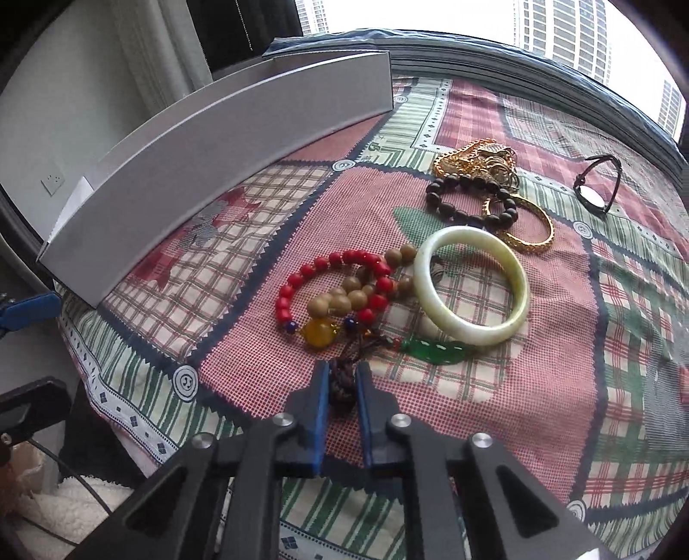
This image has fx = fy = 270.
<question>Estimate the distance that separates the spot at x=122, y=263 and the spot at x=217, y=288. Measure in cm.</question>
<answer>Roughly 15.2cm in a straight line.</answer>
<question>Find the distance between the spot at x=370, y=99 and the camera. Measure in cm.</question>
<answer>Its depth is about 28.5cm.</answer>
<question>What's the straight distance from the spot at x=462, y=443 over to the spot at x=138, y=226? Measure in cm.</question>
<answer>That's roughly 30.4cm.</answer>
